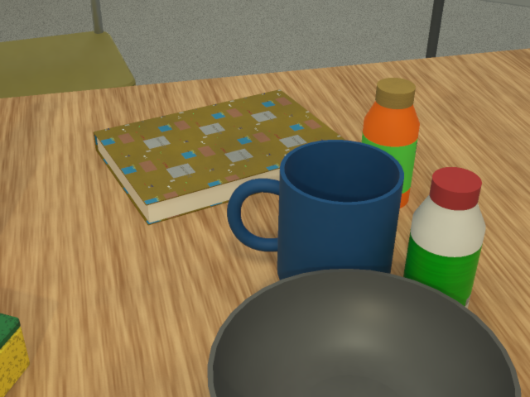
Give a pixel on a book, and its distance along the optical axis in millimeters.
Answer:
(205, 151), 634 millimeters

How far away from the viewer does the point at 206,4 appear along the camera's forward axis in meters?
3.740

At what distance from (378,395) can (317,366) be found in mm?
42

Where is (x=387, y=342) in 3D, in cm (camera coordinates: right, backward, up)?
(7.8, -45.2, -9.1)

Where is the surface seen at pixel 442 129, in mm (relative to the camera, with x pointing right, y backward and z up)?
(178, -716, 69)

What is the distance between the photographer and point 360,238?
0.465m

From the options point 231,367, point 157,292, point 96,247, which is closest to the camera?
point 231,367

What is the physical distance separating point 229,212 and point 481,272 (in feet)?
0.634

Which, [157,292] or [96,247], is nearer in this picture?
[157,292]

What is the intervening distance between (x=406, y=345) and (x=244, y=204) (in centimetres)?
20.6

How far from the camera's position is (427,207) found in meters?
0.448

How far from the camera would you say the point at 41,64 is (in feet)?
6.368

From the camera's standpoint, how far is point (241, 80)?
31.79 inches

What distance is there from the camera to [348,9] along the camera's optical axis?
3.702 meters

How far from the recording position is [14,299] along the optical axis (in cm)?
50.0

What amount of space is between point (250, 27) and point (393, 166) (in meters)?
3.086

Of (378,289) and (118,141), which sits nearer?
(378,289)

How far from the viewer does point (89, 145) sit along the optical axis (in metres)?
0.682
